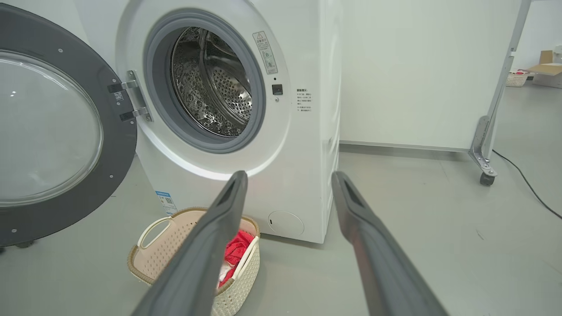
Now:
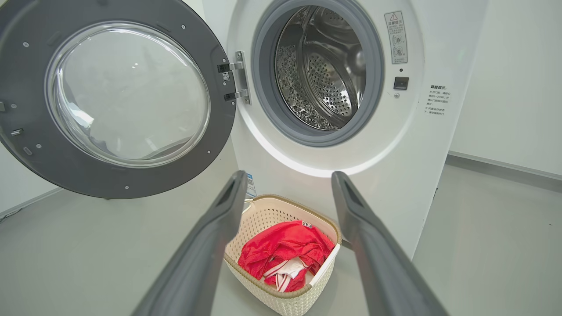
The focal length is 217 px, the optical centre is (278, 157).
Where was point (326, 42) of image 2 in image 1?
[225, 56]
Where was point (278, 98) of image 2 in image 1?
[182, 112]
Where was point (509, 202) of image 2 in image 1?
[394, 173]
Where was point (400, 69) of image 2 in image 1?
[274, 78]
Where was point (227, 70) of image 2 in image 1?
[119, 90]
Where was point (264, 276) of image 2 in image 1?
hidden
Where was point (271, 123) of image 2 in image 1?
[178, 137]
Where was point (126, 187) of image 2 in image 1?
[14, 229]
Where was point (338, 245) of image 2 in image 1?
[256, 237]
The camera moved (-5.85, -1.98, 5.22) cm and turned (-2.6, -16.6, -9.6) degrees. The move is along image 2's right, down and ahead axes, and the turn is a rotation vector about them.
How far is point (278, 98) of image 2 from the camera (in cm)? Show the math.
Match in image 1: (182, 112)
Lens distortion: small
Without the rotation = (182, 112) rotated by (2.6, 16.6, 9.6) degrees = (258, 96)
Shift in x = 258 - 278 = -20 px
Pixels from centre = 258 - 278 = -20 px
Depth = (focal length × move right - pixels from centre × move ahead) / shift = (217 × (-5.85) - (-20) × 5.22) / (-20) = (-1269.45 - (-104.4)) / (-20) = -1165.05 / (-20) = 58.3 cm
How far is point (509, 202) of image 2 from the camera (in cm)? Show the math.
Match in image 1: (394, 173)
Lens distortion: too large to triangulate
Estimated depth ≈ 68.5 cm
